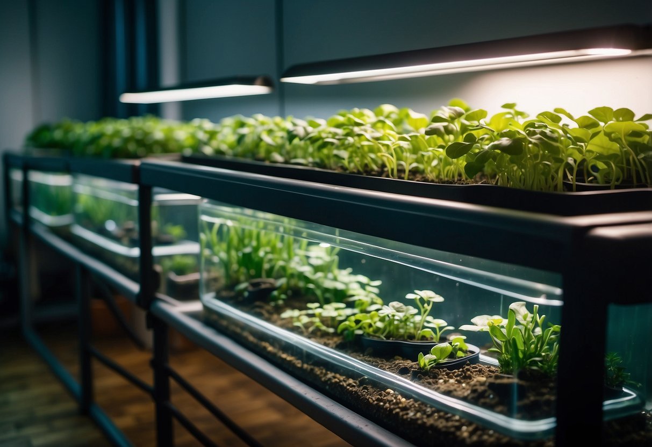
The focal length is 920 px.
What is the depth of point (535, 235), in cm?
73.6
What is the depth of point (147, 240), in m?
1.36
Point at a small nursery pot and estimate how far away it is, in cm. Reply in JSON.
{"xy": [417, 348], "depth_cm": 95.6}
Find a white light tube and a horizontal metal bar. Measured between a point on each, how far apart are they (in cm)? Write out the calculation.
White light tube: pixel (461, 66), depth ≈ 109.9 cm
Horizontal metal bar: pixel (379, 211), depth ≈ 85.9 cm
Gap across the image ≈ 20.9 cm
Depth gap = 109.9 - 85.9 = 24.0 cm
Distance = √(gap across the image² + depth gap²) = √(20.9² + 24.0²) = 31.8 cm
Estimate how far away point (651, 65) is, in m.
1.01
